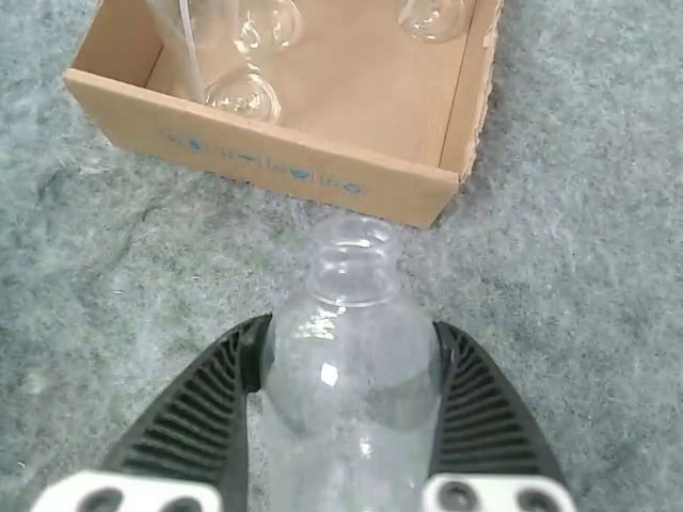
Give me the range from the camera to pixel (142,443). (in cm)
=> 8.5 centimetres
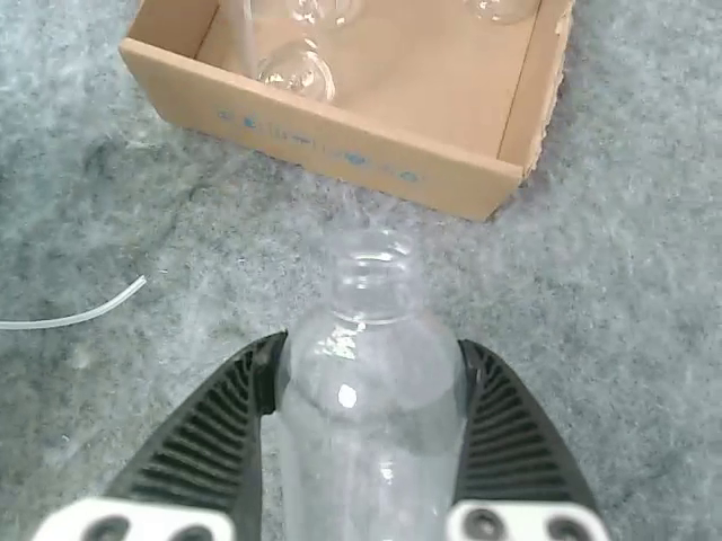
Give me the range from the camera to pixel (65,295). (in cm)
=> 21.6 centimetres
